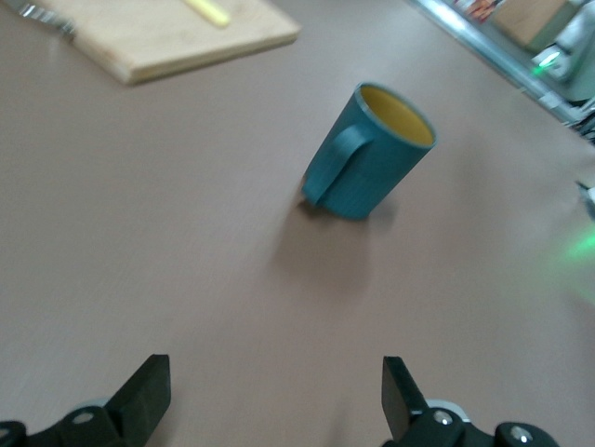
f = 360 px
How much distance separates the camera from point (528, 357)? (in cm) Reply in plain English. From where the picture was taken, point (528, 357) is about 33.0cm away.
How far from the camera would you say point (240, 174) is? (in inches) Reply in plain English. The range from the camera to point (240, 174) is 12.0in.
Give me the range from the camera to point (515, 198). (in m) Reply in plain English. Point (515, 198) sits 0.574m from the camera.
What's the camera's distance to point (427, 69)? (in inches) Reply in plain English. Point (427, 69) sits 33.1in from the camera.
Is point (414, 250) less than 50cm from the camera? yes
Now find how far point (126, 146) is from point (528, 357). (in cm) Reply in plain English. In the real scene, point (528, 357) and point (126, 146) are separated by 38.9cm, point to point.
